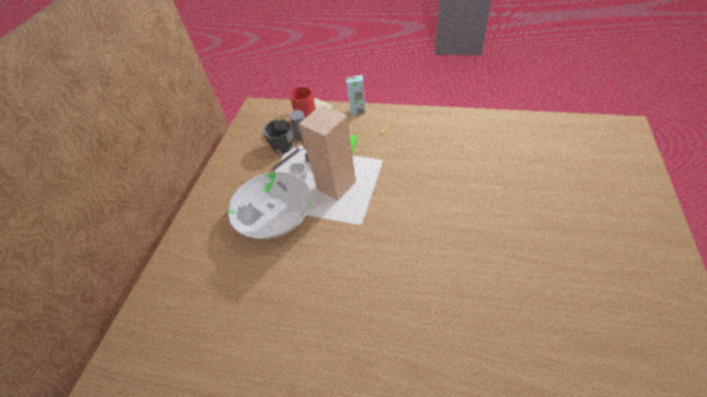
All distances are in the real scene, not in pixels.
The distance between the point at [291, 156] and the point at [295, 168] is 2.3 inches.
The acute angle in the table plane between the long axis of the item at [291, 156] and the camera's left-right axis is 47°.
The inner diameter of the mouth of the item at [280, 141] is 3.2 inches.
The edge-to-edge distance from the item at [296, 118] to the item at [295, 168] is 5.0 inches.
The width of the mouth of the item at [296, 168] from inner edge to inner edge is 2.1 inches.
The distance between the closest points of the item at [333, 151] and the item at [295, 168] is 2.0 inches.
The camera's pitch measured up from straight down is 39°.
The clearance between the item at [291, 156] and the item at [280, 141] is 0.6 inches.
